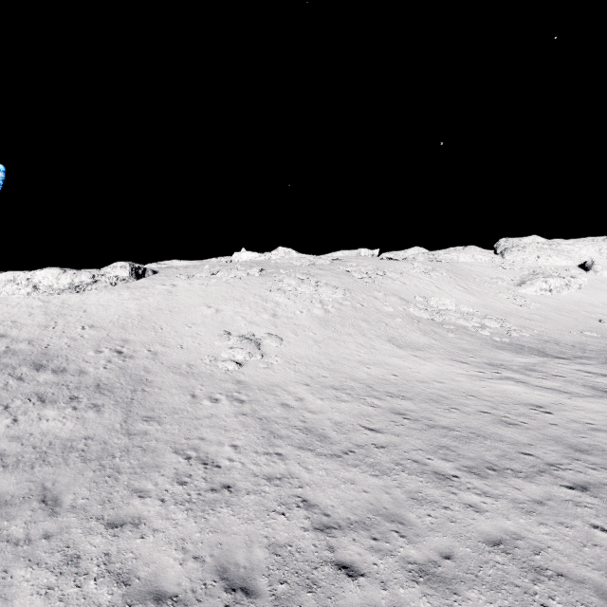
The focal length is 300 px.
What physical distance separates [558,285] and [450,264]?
14.4 metres

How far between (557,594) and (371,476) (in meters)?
4.55

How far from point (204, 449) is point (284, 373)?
7.01 meters

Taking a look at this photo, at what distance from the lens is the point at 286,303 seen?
27.2m

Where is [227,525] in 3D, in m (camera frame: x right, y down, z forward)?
(-1.91, 5.56, 7.58)

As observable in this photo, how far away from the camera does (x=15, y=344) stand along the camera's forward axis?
17.7 m

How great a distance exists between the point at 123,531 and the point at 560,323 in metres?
39.8

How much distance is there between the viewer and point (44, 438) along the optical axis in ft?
34.7

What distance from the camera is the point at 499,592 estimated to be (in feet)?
20.2

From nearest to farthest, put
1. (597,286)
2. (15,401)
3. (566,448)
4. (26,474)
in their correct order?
(26,474) → (566,448) → (15,401) → (597,286)

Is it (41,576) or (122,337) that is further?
(122,337)

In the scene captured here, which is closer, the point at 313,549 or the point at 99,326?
the point at 313,549

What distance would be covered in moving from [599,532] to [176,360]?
17848 mm

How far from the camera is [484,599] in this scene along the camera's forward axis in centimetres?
602

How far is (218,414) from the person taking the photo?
12.8 meters

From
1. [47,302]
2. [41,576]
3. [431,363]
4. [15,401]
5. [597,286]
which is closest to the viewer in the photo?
[41,576]

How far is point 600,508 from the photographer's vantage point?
27.5ft

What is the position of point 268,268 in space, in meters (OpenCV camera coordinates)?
(-4.30, -4.30, 37.69)

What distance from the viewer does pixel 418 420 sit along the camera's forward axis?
510 inches

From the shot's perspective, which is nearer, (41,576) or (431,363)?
(41,576)

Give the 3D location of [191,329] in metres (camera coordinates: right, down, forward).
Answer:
(-8.04, 1.87, 21.70)

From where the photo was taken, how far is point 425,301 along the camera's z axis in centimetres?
3186

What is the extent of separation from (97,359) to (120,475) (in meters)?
9.90
